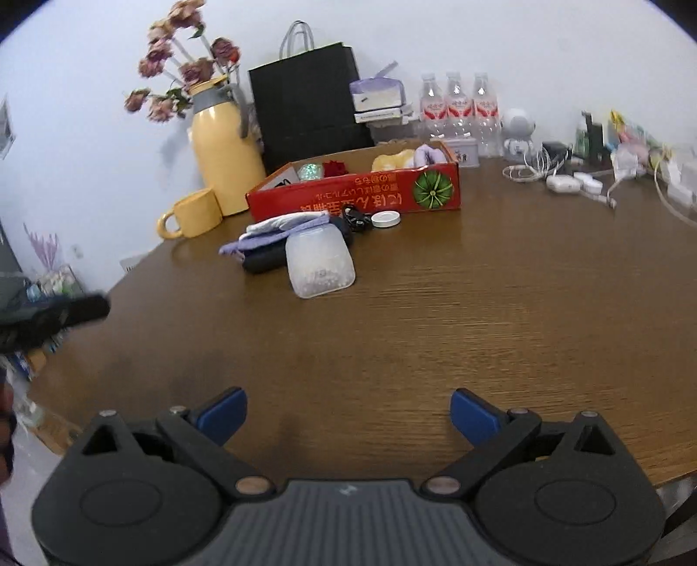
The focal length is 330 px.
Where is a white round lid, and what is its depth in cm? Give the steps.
Pixel: (385, 219)
Opposite edges: (371, 221), (400, 217)
Size in the image = √((400 − 371)² + (221 − 217)²) = 29 px
Real size ≈ 4.1 cm
Distance from the camera = focal length × real size ÷ size in the image = 330 × 4.1 ÷ 29 = 46.7 cm
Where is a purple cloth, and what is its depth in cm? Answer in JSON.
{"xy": [274, 237], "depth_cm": 37.8}
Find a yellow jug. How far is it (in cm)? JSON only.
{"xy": [224, 153], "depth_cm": 57.4}
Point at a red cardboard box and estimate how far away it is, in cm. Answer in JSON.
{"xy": [361, 194], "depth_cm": 45.0}
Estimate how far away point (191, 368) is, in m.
0.282
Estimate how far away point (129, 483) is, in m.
0.046
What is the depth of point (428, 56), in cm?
57.9
